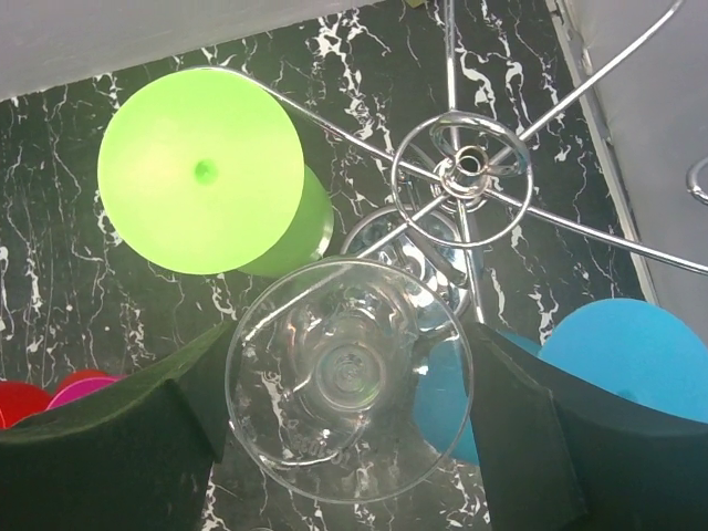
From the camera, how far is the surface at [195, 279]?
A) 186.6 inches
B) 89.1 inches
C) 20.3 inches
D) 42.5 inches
C
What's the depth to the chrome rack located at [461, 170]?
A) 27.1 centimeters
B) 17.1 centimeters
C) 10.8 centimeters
B
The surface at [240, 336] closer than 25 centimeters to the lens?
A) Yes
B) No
A
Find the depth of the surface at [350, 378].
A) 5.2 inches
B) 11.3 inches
A
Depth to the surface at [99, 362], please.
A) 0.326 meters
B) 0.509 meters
B
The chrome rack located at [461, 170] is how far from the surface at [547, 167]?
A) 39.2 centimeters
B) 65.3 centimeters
A
